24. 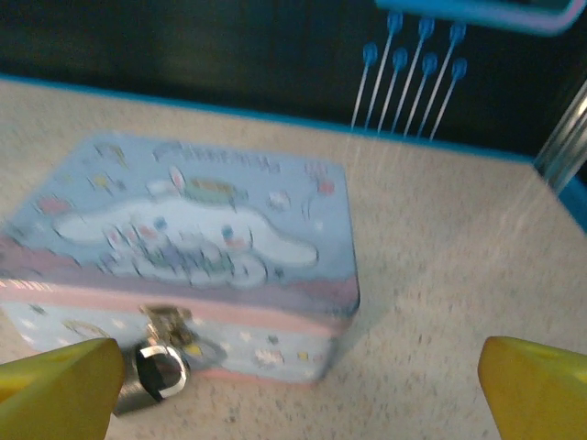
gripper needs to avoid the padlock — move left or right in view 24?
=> right
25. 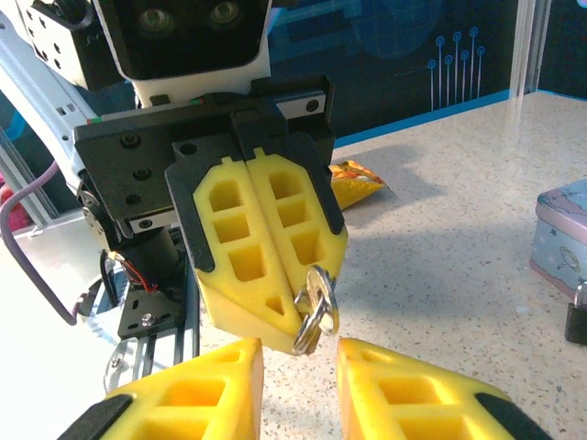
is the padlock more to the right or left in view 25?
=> right
